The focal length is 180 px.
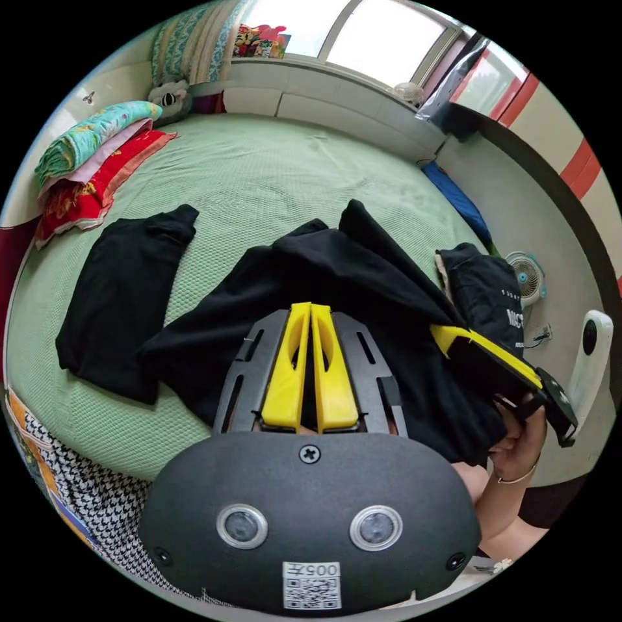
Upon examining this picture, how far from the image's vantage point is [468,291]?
34.1 cm

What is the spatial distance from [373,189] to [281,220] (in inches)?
17.58

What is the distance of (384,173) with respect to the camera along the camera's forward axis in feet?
2.374

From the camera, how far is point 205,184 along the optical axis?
37.0 cm

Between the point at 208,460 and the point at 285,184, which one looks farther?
the point at 285,184

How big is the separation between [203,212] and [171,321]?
9.79 inches

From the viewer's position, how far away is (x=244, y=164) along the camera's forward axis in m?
0.446

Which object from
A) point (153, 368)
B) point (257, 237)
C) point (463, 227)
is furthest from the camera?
point (463, 227)

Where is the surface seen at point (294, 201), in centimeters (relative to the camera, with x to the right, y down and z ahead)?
(-4.2, -27.3, 41.2)

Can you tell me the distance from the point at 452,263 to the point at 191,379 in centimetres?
62.1

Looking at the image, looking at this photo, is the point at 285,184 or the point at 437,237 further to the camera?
the point at 437,237

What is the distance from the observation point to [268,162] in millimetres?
480

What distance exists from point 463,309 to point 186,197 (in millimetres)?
716

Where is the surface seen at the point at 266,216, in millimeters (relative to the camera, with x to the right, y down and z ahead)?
(-98, -206, 366)

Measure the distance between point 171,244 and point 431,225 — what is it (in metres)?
0.840

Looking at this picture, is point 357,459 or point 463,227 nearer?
point 357,459

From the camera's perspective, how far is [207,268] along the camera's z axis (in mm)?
283

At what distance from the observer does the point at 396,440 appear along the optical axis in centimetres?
4.8

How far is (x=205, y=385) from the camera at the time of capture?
224mm

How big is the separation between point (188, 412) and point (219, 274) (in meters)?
0.222

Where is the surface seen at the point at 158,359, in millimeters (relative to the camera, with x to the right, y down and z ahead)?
(-222, 68, 206)

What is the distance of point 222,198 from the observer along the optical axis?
0.357 m

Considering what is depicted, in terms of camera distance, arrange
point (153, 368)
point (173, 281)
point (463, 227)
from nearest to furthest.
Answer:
point (153, 368)
point (173, 281)
point (463, 227)
